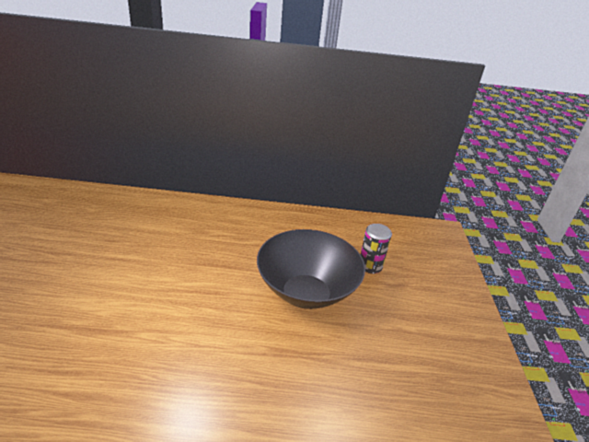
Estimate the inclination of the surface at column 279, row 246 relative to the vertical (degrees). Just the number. 31
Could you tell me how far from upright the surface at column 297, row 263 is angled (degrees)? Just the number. 41
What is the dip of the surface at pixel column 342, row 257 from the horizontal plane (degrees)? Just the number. 57
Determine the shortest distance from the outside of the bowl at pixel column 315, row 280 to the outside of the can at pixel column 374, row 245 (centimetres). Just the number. 4.6
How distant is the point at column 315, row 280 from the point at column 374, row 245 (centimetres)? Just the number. 17.3
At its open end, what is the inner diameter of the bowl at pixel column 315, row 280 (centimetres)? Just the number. 24.8
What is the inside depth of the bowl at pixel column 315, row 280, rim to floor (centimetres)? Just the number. 9.5
